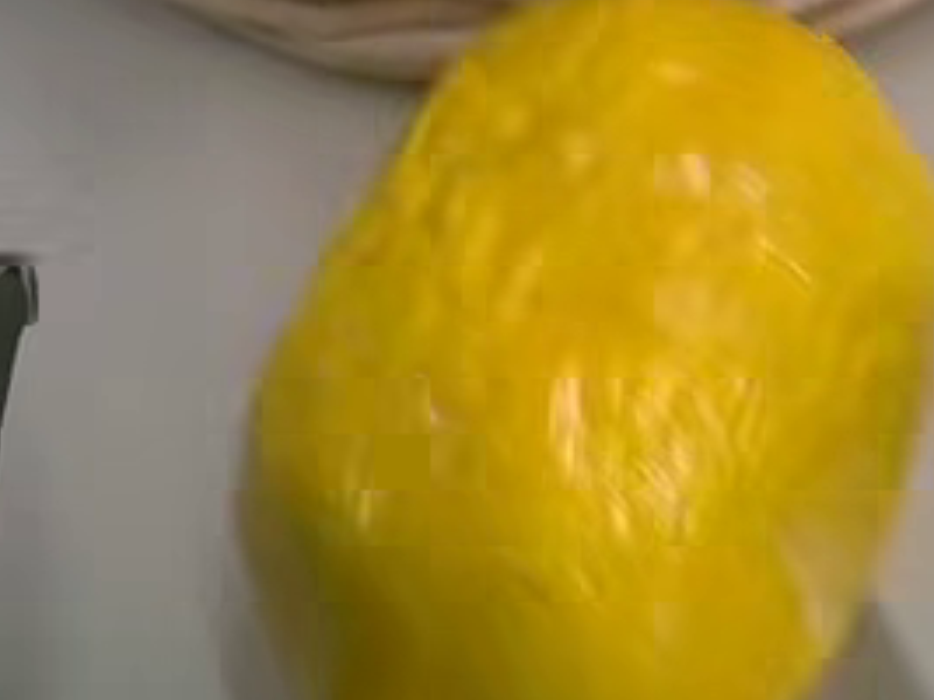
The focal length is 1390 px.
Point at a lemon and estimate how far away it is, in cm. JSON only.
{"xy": [596, 376], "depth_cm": 9.8}
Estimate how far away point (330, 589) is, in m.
0.10
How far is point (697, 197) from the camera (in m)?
0.11
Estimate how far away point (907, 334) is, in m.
0.11
